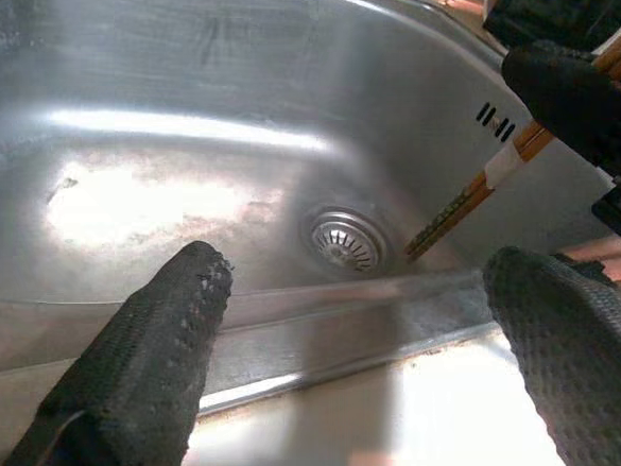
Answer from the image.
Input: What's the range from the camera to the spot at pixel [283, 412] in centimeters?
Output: Approximately 10.2 centimetres.
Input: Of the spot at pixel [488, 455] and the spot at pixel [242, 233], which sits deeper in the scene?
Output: The spot at pixel [242, 233].
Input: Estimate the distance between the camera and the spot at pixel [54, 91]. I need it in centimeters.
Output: Approximately 37.1 centimetres.
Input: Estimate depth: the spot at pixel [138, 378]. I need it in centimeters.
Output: Approximately 6.1 centimetres.
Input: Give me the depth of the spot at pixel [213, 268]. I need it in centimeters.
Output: Approximately 9.2 centimetres.
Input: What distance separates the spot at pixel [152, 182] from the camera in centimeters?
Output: Approximately 40.8 centimetres.
